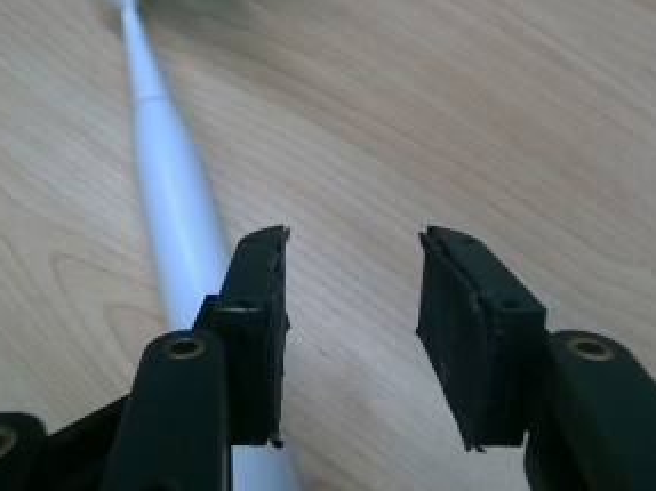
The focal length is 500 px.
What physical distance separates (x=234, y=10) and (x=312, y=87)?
0.188 ft

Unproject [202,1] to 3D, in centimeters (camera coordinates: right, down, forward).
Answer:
(-5.9, -11.4, 22.7)

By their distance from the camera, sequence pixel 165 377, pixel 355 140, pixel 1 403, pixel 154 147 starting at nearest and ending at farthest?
pixel 165 377
pixel 1 403
pixel 154 147
pixel 355 140

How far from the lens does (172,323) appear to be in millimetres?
164

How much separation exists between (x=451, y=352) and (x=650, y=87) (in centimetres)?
20.2

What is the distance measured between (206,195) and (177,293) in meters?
0.04

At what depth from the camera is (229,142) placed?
0.20 m

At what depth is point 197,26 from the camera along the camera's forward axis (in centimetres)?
22.0

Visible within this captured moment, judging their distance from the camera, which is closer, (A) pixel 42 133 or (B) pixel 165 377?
(B) pixel 165 377

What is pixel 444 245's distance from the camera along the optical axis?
0.09m

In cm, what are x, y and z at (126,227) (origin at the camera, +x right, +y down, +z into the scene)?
(-7.4, -0.7, 18.1)

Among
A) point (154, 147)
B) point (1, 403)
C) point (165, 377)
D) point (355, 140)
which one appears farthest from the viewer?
point (355, 140)

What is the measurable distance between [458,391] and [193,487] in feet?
0.16

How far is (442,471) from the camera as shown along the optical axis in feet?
0.51

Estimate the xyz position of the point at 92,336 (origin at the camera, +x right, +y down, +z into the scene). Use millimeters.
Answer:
(-79, 31, 164)

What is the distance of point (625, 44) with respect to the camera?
0.23 m

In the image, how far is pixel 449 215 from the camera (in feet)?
0.62

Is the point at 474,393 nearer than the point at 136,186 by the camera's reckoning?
Yes

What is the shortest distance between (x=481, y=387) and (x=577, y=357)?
0.01 m

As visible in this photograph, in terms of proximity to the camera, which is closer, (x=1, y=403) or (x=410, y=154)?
(x=1, y=403)

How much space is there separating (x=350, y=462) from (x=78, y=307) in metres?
0.10

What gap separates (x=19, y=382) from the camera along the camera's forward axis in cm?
15.7

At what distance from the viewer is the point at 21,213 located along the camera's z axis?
0.18 meters
